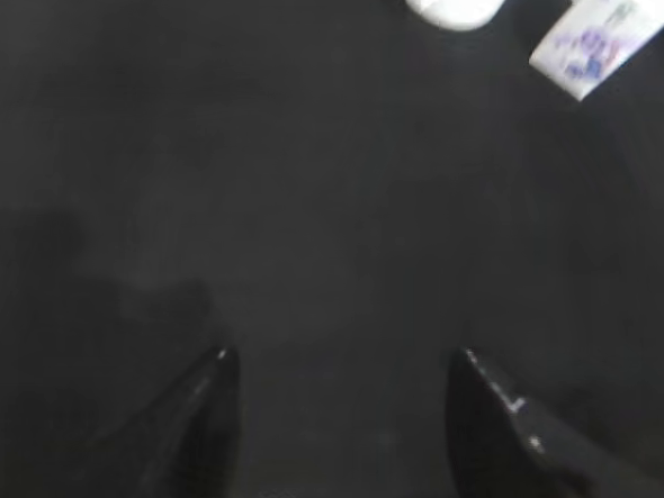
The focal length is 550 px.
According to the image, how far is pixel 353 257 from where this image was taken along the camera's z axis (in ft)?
0.984

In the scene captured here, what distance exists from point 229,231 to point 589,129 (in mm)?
244

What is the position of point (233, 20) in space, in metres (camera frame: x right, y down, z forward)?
(-0.061, -0.142, 0.342)

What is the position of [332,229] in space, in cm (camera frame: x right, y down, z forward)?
(0.0, -1.1, 30.4)

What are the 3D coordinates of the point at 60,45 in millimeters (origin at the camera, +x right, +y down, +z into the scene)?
(-153, -115, 313)

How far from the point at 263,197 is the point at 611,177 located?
8.72 inches

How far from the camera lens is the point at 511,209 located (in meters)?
0.330

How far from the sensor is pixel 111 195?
0.288 metres

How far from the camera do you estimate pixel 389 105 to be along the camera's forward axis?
1.119 feet

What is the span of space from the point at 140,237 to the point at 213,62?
118mm

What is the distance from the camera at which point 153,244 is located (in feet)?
0.928

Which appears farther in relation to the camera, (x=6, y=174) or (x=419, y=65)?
(x=419, y=65)

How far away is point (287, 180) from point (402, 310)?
3.79 inches

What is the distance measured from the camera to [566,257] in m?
0.325

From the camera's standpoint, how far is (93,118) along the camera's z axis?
11.85 inches

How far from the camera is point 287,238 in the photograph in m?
0.297

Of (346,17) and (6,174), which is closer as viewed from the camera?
(6,174)

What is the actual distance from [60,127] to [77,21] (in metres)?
0.071

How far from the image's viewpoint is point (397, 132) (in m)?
0.335

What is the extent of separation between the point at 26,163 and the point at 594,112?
346mm

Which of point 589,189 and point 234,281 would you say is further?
point 589,189
